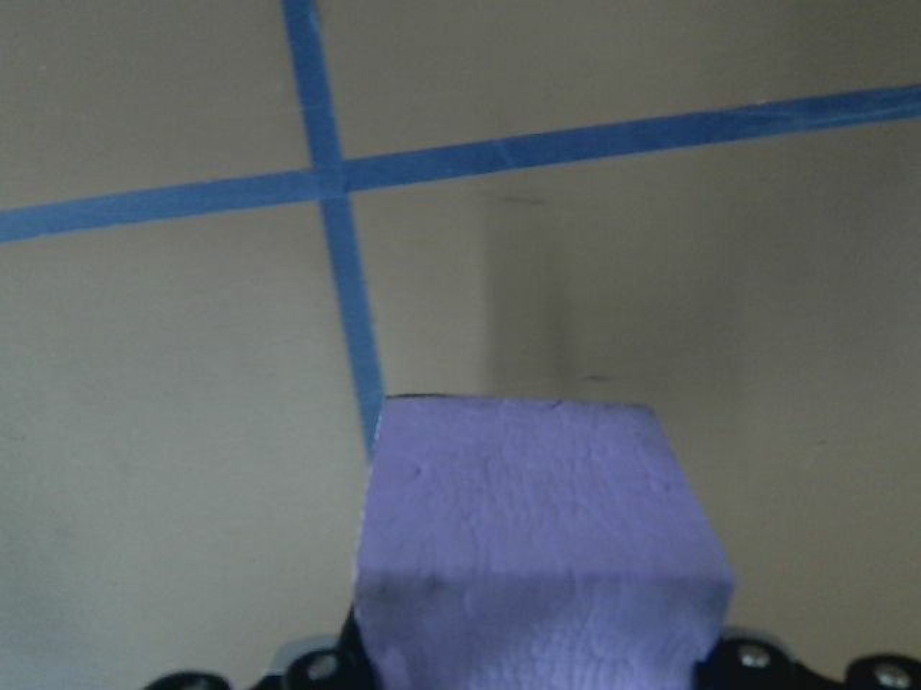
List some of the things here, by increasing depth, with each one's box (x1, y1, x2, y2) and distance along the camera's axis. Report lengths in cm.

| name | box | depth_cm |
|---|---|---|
| blue tape | [347, 85, 921, 191] | 20.4 |
| blue tape | [282, 0, 384, 451] | 20.5 |
| blue tape | [0, 171, 319, 242] | 21.5 |

